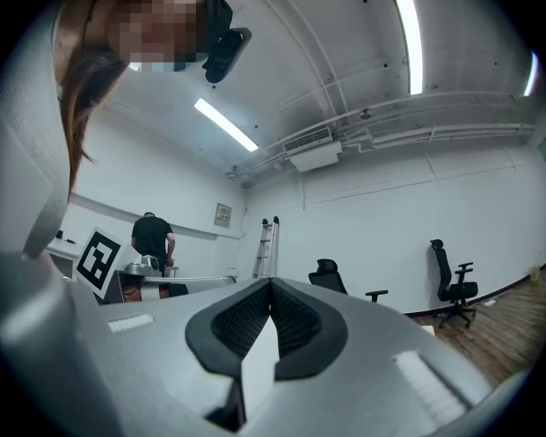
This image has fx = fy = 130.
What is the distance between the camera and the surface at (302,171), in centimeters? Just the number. 286.5
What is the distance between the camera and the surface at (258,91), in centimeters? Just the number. 155.4
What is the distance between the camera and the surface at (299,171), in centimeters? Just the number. 265.9
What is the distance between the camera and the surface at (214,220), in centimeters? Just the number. 285.0
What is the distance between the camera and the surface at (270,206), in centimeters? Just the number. 313.5
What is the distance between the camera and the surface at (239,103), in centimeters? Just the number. 173.4
